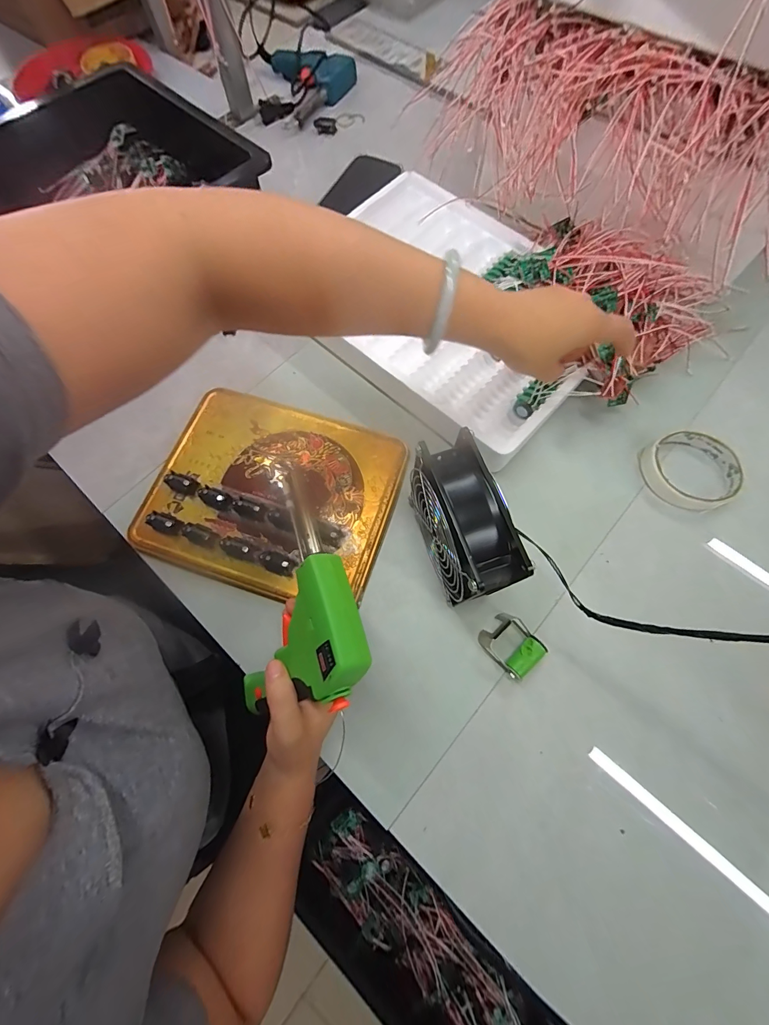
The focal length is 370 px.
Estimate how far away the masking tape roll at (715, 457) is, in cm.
37.9
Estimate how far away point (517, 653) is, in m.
0.321
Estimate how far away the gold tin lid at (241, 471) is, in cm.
37.8
